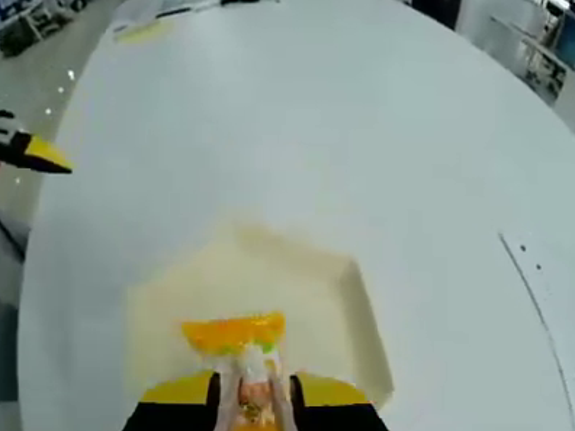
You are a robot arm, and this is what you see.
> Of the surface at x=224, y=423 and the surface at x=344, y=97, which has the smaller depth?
The surface at x=224, y=423.
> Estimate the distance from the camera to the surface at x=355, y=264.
Approx. 25.3 centimeters.
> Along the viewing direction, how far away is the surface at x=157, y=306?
Approx. 23.9 centimeters.
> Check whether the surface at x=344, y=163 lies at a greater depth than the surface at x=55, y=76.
Nope.
